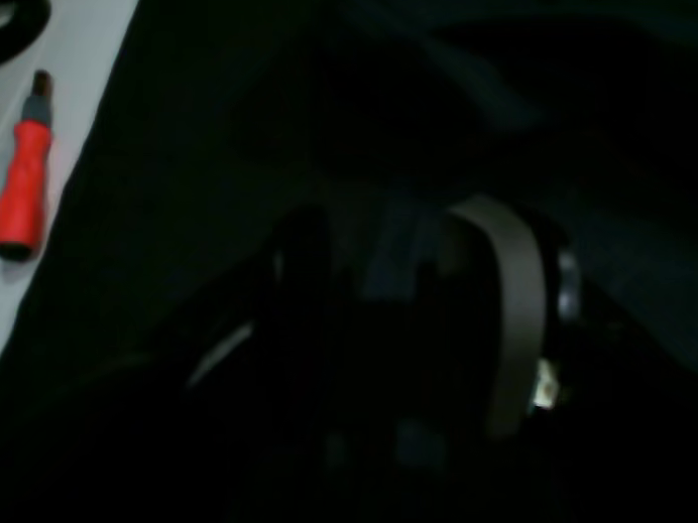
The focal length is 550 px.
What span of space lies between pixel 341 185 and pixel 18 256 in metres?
0.157

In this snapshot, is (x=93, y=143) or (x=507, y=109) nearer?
(x=507, y=109)

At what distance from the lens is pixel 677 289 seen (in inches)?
6.82

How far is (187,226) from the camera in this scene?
0.251 meters

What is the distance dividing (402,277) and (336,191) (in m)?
0.052

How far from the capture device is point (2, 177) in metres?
0.313

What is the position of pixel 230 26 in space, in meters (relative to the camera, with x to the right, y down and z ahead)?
(-0.062, -0.125, 0.309)

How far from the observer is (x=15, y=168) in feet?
0.948

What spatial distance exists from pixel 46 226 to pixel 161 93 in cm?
8.7

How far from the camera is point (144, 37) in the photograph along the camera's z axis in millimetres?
327

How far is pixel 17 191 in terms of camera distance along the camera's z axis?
280mm

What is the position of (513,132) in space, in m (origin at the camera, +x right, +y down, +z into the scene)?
(0.065, -0.051, 0.212)

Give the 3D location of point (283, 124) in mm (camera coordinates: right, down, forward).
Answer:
(-29, -63, 261)

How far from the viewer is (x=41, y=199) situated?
287mm

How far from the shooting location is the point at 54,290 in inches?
10.20

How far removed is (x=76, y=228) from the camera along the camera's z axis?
0.273 m

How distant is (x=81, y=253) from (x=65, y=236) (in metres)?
0.016

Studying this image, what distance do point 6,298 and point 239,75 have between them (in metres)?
0.152

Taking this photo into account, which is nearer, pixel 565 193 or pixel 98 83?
pixel 565 193

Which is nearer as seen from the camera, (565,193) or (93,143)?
(565,193)

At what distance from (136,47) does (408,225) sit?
0.209 metres
